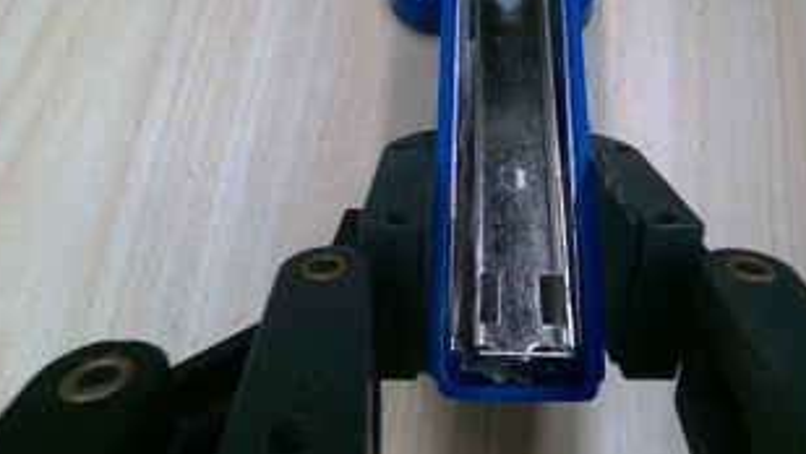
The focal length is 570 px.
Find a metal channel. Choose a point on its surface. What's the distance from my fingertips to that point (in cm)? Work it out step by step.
Where the fingertips would meet: at (520, 193), depth ≈ 11.2 cm
Metal channel: at (512, 280), depth ≈ 8.4 cm
Forward = object depth - fingertip depth = 8.4 - 11.2 = -2.8 cm
Right of the fingertips ≈ -0.4 cm
Down from the fingertips ≈ 1.2 cm
Straight-line distance = √(forward² + right² + down²) = √((-2.8)² + (-0.4)² + 1.2²) = 3.1 cm
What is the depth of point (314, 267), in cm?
7.2
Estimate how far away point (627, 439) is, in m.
0.11
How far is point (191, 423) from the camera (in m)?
0.06
